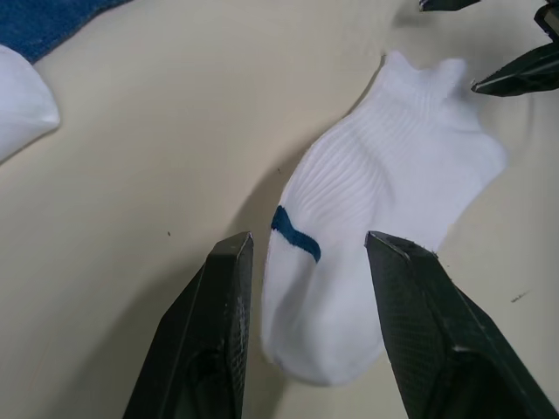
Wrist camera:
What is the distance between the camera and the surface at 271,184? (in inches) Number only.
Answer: 5.7
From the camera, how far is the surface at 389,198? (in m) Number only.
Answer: 0.159
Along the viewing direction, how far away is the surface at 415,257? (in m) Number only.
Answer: 0.075
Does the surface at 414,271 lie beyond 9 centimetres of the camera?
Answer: No.
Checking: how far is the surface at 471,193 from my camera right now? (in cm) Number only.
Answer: 19.4
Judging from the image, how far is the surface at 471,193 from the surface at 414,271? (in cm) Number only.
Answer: 14.9
